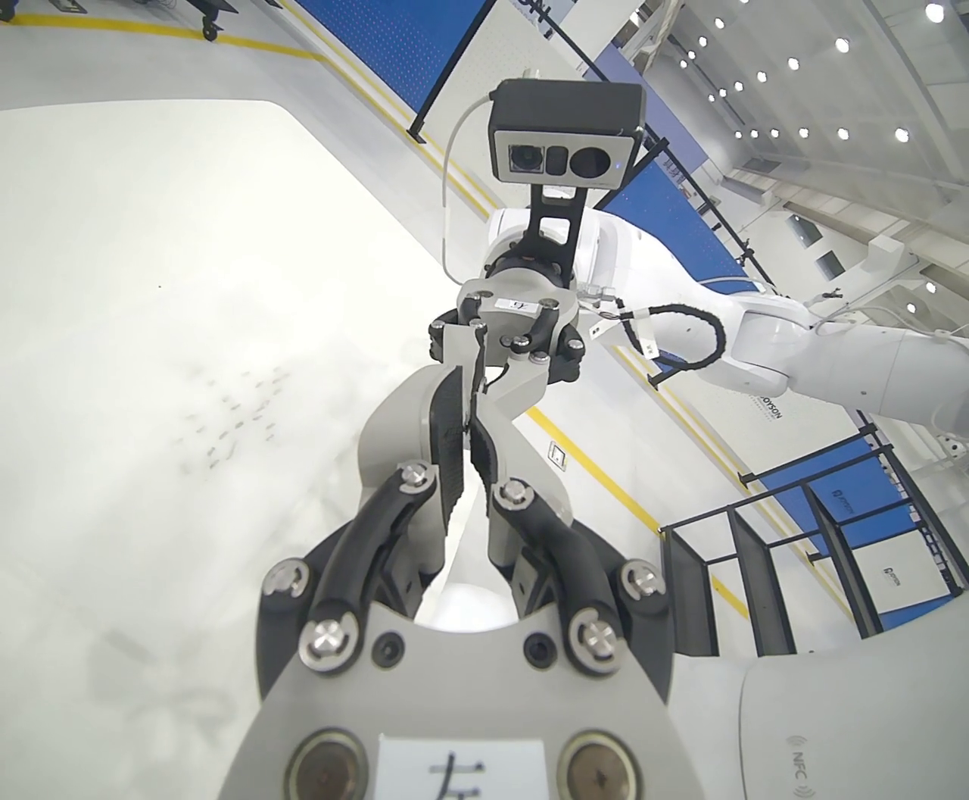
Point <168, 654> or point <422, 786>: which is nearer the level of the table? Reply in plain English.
It's point <168, 654>.
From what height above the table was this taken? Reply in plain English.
The camera is at 30.1 centimetres.
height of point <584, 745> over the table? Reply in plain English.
It's 25.8 centimetres up.
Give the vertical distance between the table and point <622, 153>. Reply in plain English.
It's 30.3 centimetres up.
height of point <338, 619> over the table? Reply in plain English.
Its height is 23.3 centimetres.
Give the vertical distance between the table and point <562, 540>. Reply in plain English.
It's 25.4 centimetres up.
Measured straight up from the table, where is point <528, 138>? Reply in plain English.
Its height is 27.9 centimetres.
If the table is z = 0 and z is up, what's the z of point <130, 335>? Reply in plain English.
It's 0.0 centimetres up.
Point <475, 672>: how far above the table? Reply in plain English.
It's 24.7 centimetres up.
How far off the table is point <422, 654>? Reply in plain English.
It's 24.1 centimetres up.
